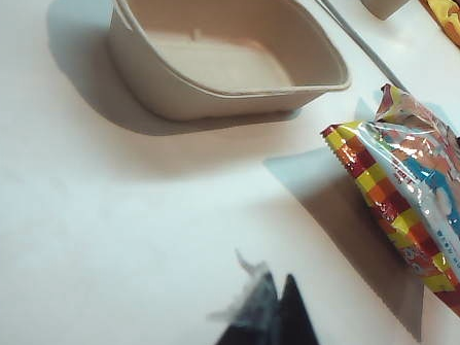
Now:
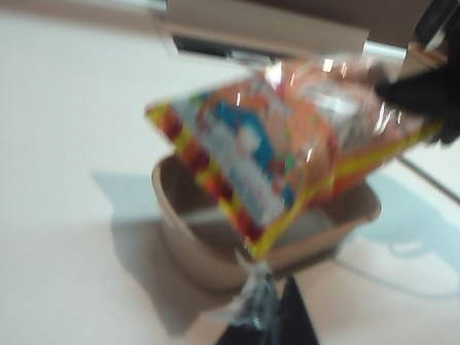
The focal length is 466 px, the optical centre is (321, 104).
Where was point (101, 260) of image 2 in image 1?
[31, 49]
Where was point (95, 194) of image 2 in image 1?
out of view
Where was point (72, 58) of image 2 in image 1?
out of view
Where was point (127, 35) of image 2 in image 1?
out of view
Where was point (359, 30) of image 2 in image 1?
out of view
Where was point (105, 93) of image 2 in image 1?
out of view
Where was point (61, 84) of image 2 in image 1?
out of view
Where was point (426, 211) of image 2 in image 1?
hidden
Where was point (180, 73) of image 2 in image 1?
out of view
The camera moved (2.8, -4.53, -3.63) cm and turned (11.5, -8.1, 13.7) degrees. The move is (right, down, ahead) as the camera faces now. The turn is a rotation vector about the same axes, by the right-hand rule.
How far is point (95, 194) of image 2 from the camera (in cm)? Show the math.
Match in image 1: out of view, so can't triangulate
Estimated depth ≈ 35.4 cm
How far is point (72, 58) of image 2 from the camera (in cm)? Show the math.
Match in image 1: out of view, so can't triangulate
Estimated depth ≈ 50.2 cm
